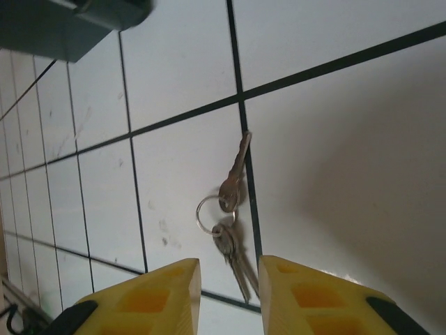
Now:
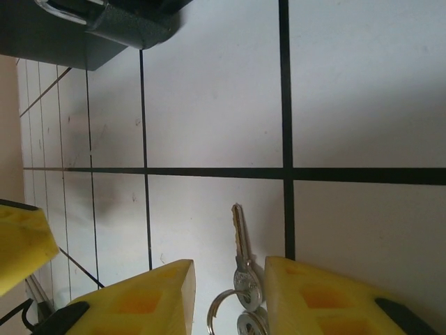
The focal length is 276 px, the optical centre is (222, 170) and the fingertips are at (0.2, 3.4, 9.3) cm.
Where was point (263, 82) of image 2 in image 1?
[217, 36]
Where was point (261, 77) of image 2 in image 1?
[216, 33]
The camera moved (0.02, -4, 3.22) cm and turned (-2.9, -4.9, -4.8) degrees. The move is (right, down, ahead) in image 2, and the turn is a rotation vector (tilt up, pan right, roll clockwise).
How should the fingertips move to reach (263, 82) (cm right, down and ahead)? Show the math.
In image 1: (217, 36)
Lens distortion: small
With the camera's turn undone = (217, 36) rotated by (2.9, 4.9, 4.8) degrees = (253, 19)
Parallax in y = 19 - 82 = -63 px
Pixels from centre = 19 - 170 = -151 px
Depth = (focal length * move down - pixels from centre * move ahead) / parallax = (276 * (-4) - (-151) * 3.22) / (-63) = (-1104 - (-486.22)) / (-63) = -617.78 / (-63) = 9.8 cm
Right of the camera = (x - centre x) * depth / focal length = (263 - 222) * 9.8 / 276 = 1.5 cm
Down from the camera = (y - centre y) * depth / focal length = (82 - 170) * 9.8 / 276 = -3.1 cm
From the fingertips = (right, down, depth) - fingertips = (1.5, -3.1, 9.8) - (0.2, 3.4, 9.3) = (1.3, -6.5, 0.5) cm
Between the fingers? no
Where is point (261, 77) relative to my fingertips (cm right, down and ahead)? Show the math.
In image 1: (216, 33)
Lens distortion: small
With the camera's turn undone = (216, 33) rotated by (2.9, 4.9, 4.8) degrees = (252, 16)
Parallax in y = 16 - 77 = -61 px
Pixels from centre = 16 - 170 = -154 px
Depth = (focal length * move down - pixels from centre * move ahead) / parallax = (276 * (-4) - (-154) * 3.22) / (-61) = (-1104 - (-495.88)) / (-61) = -608.12 / (-61) = 10.0 cm
Right of the camera = (x - centre x) * depth / focal length = (261 - 222) * 10.0 / 276 = 1.4 cm
Down from the camera = (y - centre y) * depth / focal length = (77 - 170) * 10.0 / 276 = -3.4 cm
From the fingertips = (right, down, depth) - fingertips = (1.4, -3.4, 10.0) - (0.2, 3.4, 9.3) = (1.2, -6.8, 0.7) cm
Between the fingers? no
